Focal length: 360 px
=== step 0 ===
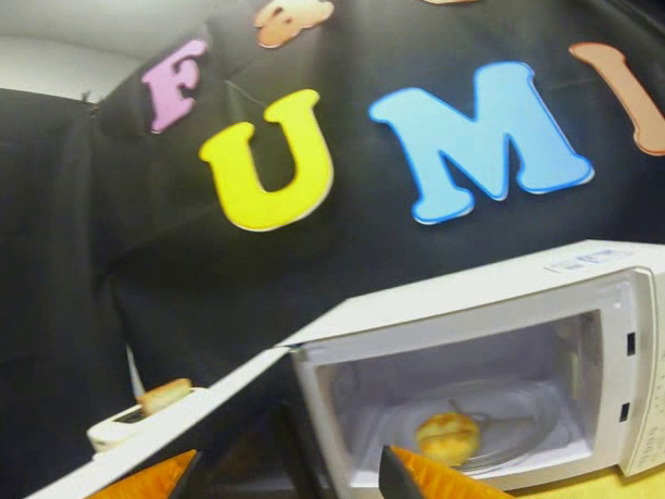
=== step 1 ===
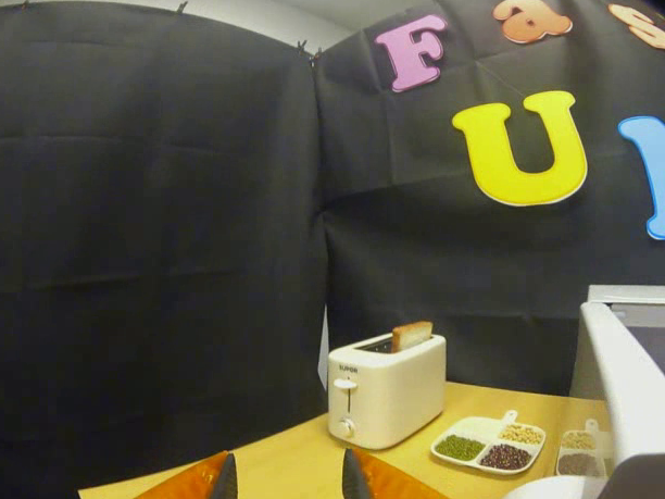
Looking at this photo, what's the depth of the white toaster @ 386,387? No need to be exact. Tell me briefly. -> Looks like 18 inches.
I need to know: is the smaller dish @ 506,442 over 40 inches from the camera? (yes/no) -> No
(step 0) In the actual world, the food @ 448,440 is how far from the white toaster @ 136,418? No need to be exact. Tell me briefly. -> ~17 inches
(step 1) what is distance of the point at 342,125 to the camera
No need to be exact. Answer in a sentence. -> I'd say 43 inches.
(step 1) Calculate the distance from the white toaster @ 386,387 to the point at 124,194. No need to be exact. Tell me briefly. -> Roughly 27 inches in a straight line.
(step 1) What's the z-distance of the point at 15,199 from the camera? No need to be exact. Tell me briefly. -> Depth: 20 inches.
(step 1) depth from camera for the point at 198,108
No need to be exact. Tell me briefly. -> Estimated at 33 inches.
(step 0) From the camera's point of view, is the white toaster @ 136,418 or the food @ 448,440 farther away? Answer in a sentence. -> The white toaster is more distant.
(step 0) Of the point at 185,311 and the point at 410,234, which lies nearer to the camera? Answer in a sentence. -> That would be the point at 410,234.
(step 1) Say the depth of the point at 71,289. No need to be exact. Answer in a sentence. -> It's roughly 22 inches from the lens.
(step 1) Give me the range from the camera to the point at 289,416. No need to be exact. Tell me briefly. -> About 34 inches from the camera.
